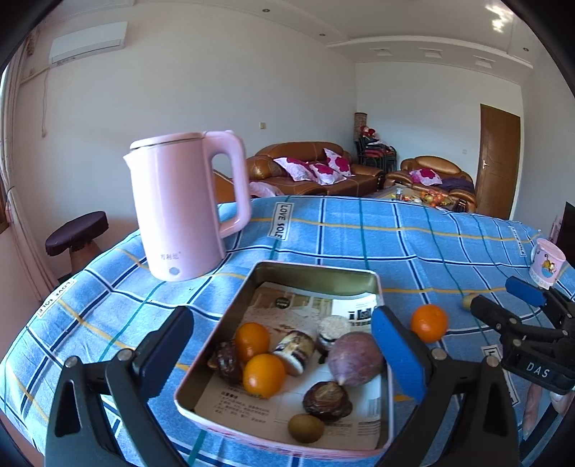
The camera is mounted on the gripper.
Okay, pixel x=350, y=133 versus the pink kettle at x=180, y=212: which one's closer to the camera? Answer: the pink kettle at x=180, y=212
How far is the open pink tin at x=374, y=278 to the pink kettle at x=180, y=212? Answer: 0.267 m
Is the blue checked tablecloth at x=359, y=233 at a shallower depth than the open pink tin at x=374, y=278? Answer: no
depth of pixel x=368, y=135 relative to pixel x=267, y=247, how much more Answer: 3.130 m
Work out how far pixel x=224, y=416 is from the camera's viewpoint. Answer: 0.137 m
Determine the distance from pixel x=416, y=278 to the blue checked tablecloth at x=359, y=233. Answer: 0.139 m
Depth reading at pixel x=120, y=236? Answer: 1.735 m
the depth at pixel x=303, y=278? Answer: 0.276 m
